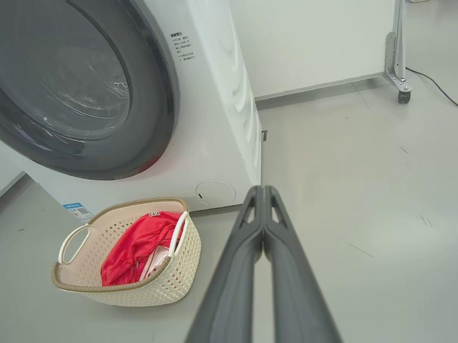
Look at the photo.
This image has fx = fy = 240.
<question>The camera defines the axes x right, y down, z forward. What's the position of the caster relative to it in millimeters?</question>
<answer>(562, -277, 857)</answer>
